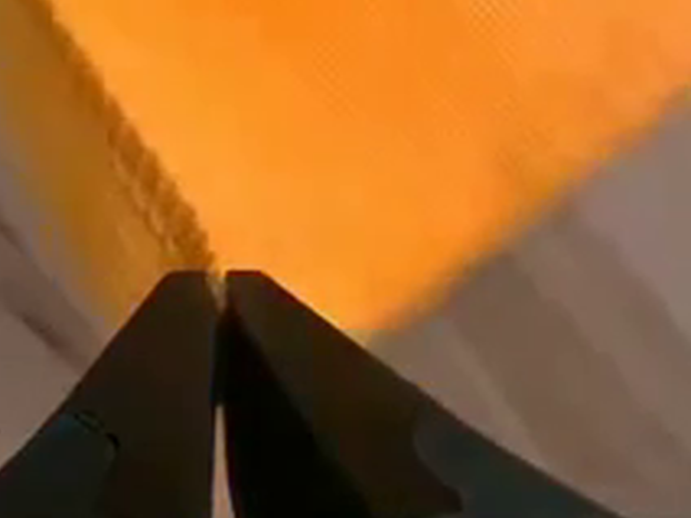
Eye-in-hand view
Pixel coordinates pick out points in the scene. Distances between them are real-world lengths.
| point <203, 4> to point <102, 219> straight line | 5 centimetres |
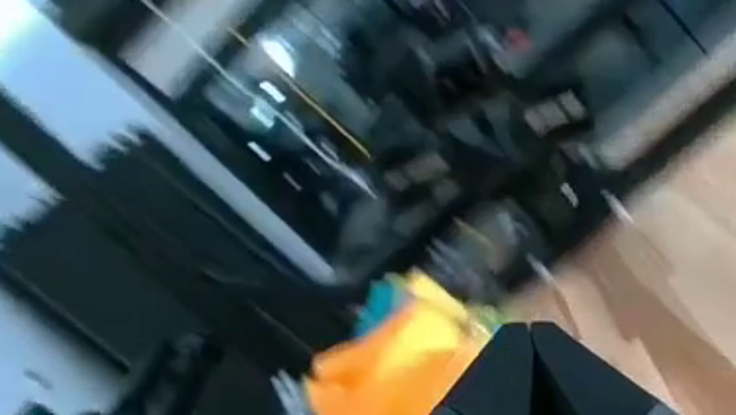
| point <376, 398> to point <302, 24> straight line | 310 centimetres |
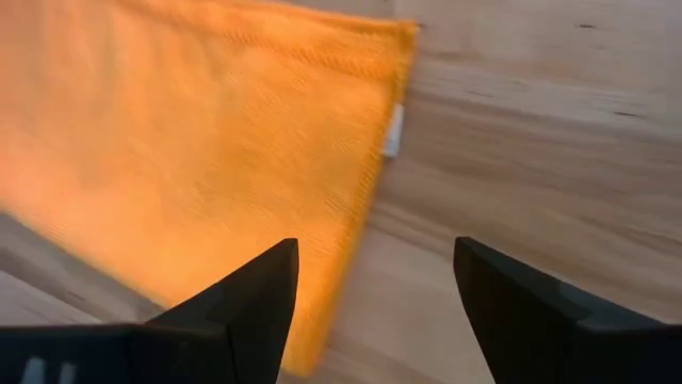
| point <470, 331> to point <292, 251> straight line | 9 centimetres |
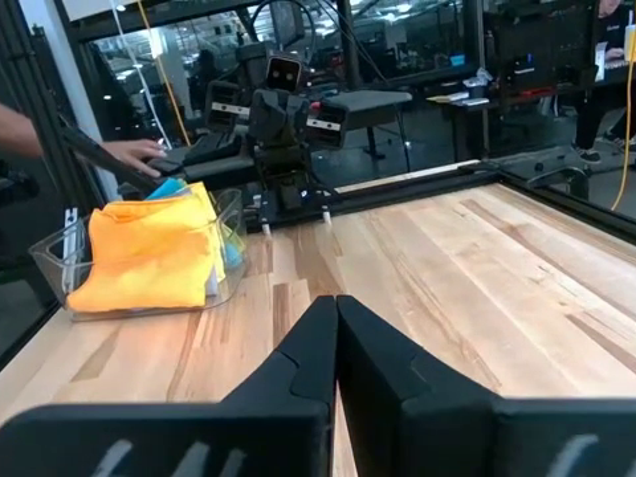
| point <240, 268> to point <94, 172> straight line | 31 centimetres |
